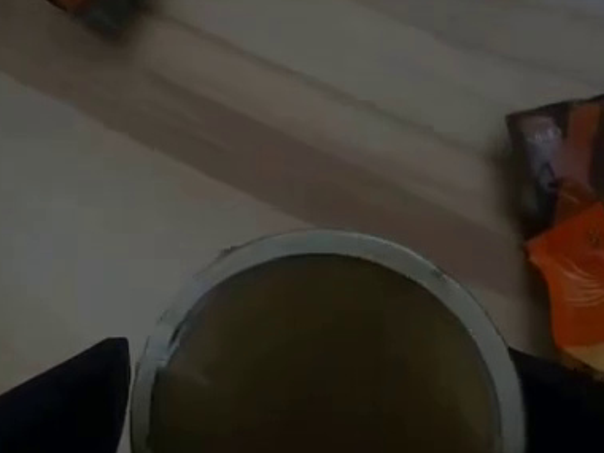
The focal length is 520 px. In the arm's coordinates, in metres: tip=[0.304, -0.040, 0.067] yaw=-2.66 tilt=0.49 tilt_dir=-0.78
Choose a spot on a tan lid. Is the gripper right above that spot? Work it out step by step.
Tan lid: at (328, 383)
Spot straight below the gripper: (309, 357)
Offset right in the image ≈ 0.004 m
Offset up in the image ≈ -0.002 m
Image right, in the arm's axes = (cos(yaw), sin(yaw)) = (cos(-2.66), sin(-2.66)) = (-0.886, -0.463)
Image up, in the arm's axes = (-sin(yaw), cos(yaw)) = (0.463, -0.886)
Move = offset right · image right + offset up · image up = 0.004 · (-0.886, -0.463) + (-0.002) · (0.463, -0.886) = (-0.004, 0.000) m
Goal = tip + move = (0.304, -0.040) + (-0.004, 0.000) = (0.300, -0.040) m
Length of the move = √((-0.004)² + 0.000²) = 0.004 m
Lined up (within 0.02 m)? 0.004 < 0.02, so yes
